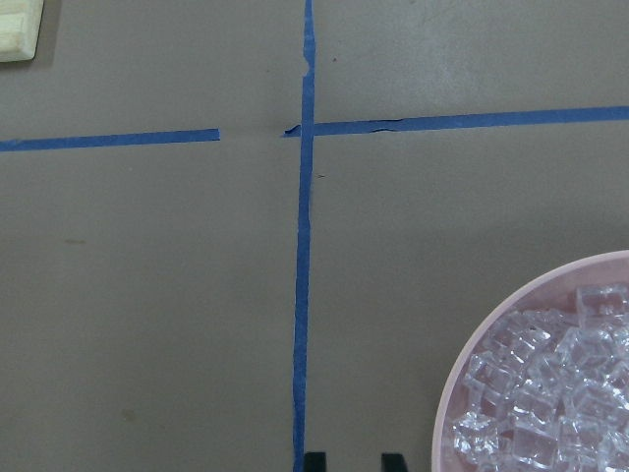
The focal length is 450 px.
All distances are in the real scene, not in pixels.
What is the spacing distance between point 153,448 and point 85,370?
0.268 feet

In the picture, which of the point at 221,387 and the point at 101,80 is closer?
the point at 221,387

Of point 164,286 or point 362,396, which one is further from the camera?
point 164,286

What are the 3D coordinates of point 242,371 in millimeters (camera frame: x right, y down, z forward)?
(-54, 100, 332)

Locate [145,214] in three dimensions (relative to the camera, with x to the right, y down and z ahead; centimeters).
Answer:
(-13.7, -1.6, 36.8)

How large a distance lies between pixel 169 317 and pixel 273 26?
0.822 feet

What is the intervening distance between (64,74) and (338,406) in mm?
368

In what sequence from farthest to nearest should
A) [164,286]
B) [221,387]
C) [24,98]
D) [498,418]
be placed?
[24,98] → [164,286] → [221,387] → [498,418]

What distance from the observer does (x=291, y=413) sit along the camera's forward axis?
0.320m

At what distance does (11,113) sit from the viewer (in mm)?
409

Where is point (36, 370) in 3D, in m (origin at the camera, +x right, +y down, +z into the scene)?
(-0.222, 0.108, 0.361)

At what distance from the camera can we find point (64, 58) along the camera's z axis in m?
0.410

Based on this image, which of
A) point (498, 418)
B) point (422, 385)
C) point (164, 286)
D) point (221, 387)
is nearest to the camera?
point (498, 418)

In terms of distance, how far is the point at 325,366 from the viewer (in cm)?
32.2

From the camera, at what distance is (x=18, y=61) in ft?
1.370

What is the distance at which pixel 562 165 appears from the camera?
0.318 metres

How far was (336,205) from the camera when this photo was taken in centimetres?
34.1

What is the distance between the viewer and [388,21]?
0.360 meters

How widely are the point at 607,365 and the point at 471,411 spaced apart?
77 millimetres

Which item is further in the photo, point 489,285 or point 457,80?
point 457,80

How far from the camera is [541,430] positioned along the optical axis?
247 millimetres

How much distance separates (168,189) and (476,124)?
0.799 ft

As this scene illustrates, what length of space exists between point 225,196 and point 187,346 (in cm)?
11.9
